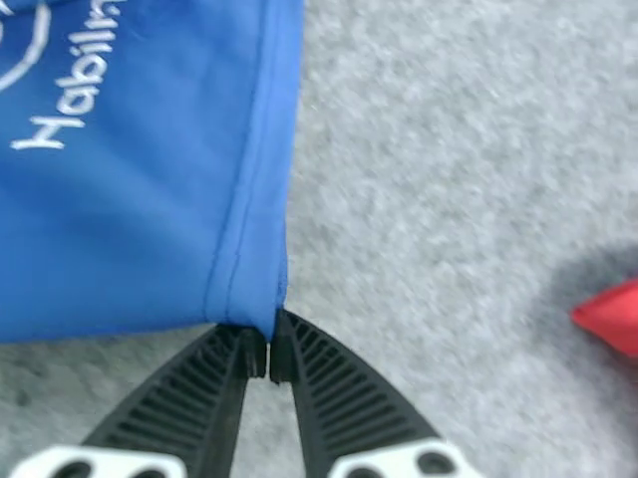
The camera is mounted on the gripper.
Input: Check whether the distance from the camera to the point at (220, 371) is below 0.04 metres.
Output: no
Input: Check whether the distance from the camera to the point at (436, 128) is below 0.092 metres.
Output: no
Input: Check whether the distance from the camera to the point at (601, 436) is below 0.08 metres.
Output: no
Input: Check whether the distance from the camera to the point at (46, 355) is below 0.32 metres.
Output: yes
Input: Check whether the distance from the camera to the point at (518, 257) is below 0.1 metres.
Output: no
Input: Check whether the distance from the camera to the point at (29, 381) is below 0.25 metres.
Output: yes
